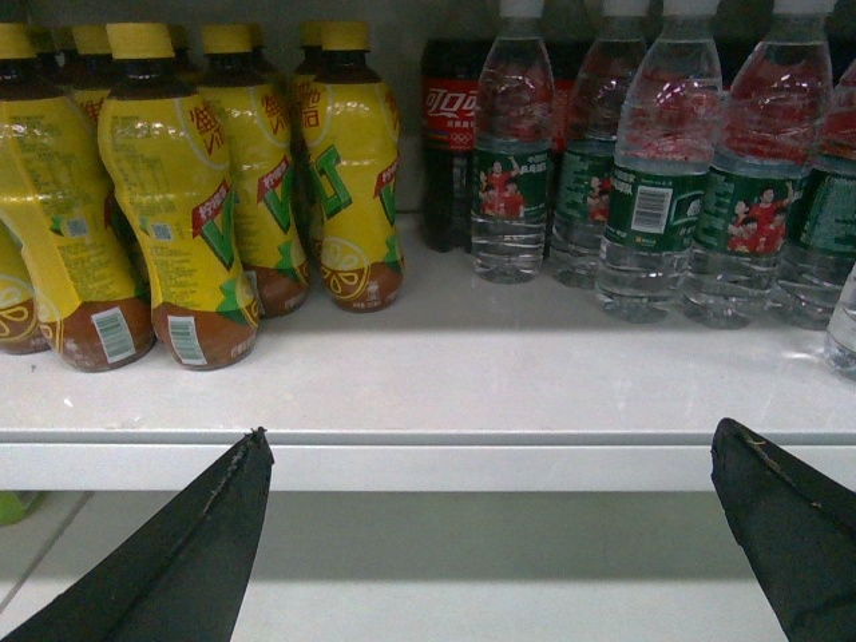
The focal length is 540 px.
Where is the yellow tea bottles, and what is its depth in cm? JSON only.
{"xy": [187, 228], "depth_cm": 30.9}
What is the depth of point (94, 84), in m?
0.33
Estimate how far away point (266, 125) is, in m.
0.36
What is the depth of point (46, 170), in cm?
29.4
